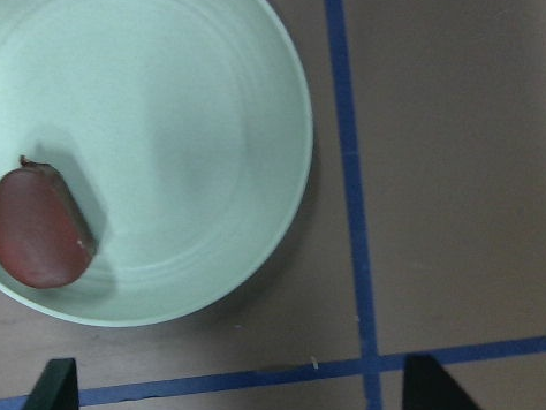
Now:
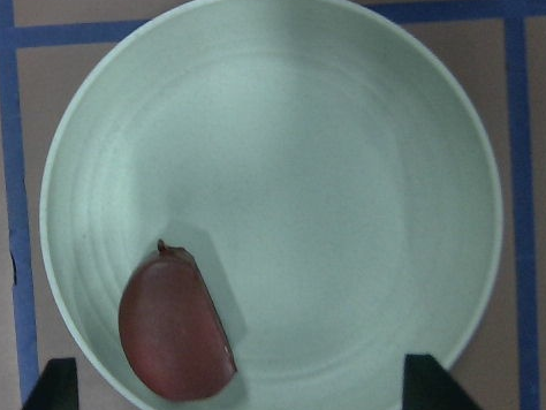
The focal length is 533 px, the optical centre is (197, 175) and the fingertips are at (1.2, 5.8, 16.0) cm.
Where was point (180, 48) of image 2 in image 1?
out of view
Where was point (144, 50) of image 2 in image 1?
out of view
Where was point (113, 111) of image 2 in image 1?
out of view
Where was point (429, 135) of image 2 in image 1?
[253, 50]
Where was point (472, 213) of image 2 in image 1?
[291, 114]
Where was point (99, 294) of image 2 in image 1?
out of view
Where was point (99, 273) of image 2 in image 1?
out of view
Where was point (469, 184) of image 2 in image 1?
[286, 90]
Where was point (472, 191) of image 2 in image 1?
[289, 95]
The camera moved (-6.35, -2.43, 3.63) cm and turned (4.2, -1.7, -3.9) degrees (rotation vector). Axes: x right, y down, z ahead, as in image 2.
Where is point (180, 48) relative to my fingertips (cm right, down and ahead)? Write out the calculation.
Same point in image 1: out of view, so can't triangulate
Depth ≈ 24.0 cm
Right of the camera = (x − centre x) × depth ÷ focal length = (180 − 197) × 24.0 ÷ 533 = -0.8 cm
Down from the camera = (y − centre y) × depth ÷ focal length = (48 − 175) × 24.0 ÷ 533 = -5.7 cm
Offset = (right, down, depth) − fingertips = (-0.8, -5.7, 24.0) − (1.2, 5.8, 16.0) = (-2.0, -11.5, 8.0) cm
Between the fingers? no
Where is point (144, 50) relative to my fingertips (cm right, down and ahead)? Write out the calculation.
Same point in image 1: out of view, so can't triangulate
Depth ≈ 23.2 cm
Right of the camera = (x − centre x) × depth ÷ focal length = (144 − 197) × 23.2 ÷ 533 = -2.3 cm
Down from the camera = (y − centre y) × depth ÷ focal length = (50 − 175) × 23.2 ÷ 533 = -5.4 cm
Offset = (right, down, depth) − fingertips = (-2.3, -5.4, 23.2) − (1.2, 5.8, 16.0) = (-3.5, -11.2, 7.2) cm
Between the fingers? no
